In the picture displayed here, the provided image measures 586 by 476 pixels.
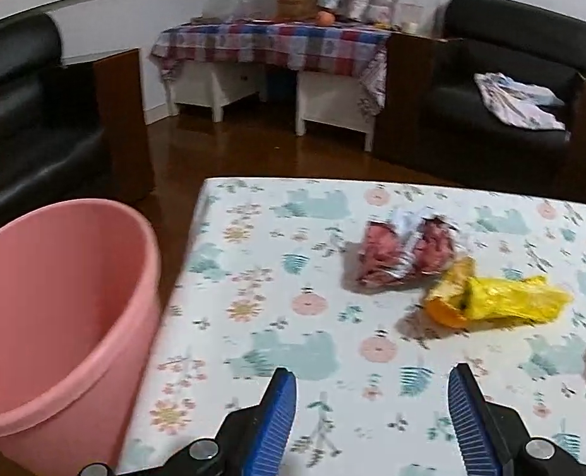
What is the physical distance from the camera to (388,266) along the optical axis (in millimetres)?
252

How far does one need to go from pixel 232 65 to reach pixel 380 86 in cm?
92.8

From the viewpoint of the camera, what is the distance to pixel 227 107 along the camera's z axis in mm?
2195

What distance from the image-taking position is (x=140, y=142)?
122.3 centimetres

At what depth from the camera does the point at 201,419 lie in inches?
7.57

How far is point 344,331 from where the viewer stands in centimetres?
24.2

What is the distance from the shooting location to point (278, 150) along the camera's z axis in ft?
5.50

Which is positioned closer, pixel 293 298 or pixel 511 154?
pixel 293 298

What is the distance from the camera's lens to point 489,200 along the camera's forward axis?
35.7 cm

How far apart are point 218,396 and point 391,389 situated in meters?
0.10

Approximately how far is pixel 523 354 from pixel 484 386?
1.67 inches

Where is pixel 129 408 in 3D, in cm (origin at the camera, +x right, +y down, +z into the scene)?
(-10.9, 10.3, 21.6)

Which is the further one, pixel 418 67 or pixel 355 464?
pixel 418 67

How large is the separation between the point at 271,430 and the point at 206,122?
2.11 m

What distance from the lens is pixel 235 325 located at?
0.25 metres

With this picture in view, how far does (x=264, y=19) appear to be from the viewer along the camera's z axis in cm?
173.6

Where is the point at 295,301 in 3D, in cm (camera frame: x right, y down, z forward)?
(0.2, 4.3, 26.4)

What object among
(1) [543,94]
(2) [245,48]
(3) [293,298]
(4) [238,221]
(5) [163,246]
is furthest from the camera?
(2) [245,48]

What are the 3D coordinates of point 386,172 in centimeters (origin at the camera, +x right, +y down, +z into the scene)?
(35.9, -26.1, 148.8)

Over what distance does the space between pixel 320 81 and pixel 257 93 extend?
770mm

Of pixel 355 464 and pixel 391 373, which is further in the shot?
pixel 391 373

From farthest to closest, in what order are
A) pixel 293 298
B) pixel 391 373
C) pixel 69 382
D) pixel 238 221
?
pixel 238 221 > pixel 293 298 > pixel 391 373 > pixel 69 382

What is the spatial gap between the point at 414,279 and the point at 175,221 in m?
1.08
